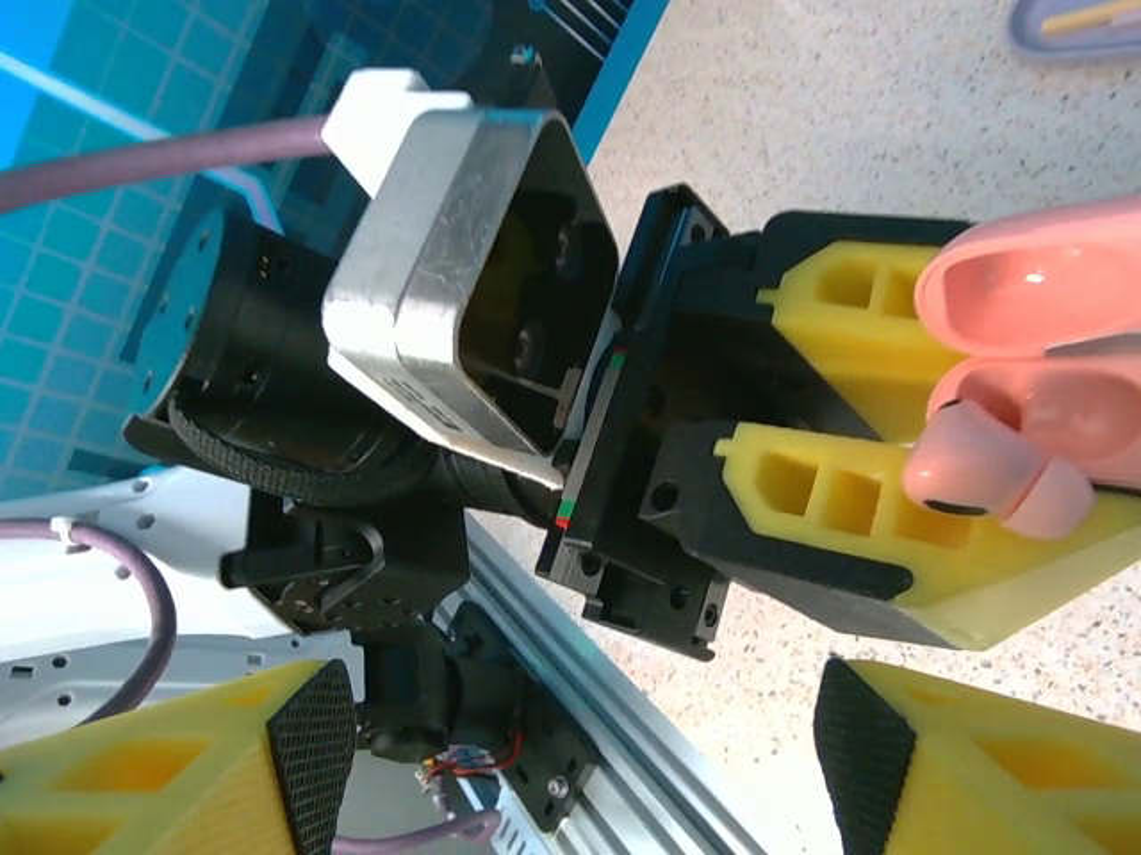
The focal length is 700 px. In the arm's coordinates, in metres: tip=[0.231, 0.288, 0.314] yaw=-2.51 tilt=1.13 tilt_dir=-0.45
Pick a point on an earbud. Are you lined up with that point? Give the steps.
Earbud: pixel (972, 467)
Going straight down, the gripper lands at: (1102, 748)
Gap right in the image ≈ 0.046 m, ignoring height (the point only appears left of the landing spot because of the viewpoint)
Gap up in the image ≈ 0.028 m
Image right, in the arm's axes = (cos(yaw), sin(yaw)) = (cos(-2.51), sin(-2.51)) = (-0.807, -0.590)
Image up, in the arm's axes = (-sin(yaw), cos(yaw)) = (0.590, -0.807)
Move = gap right × image right + gap up × image up = 0.046 × (-0.807, -0.590) + 0.028 × (0.590, -0.807) = (-0.021, -0.050) m
New position = tip + move = (0.231, 0.288) + (-0.021, -0.050) = (0.210, 0.238) m
Length of the move = √((-0.021)² + (-0.050)²) = 0.054 m
Lined up (within 0.02 m)? 0.054 ≥ 0.02, so no
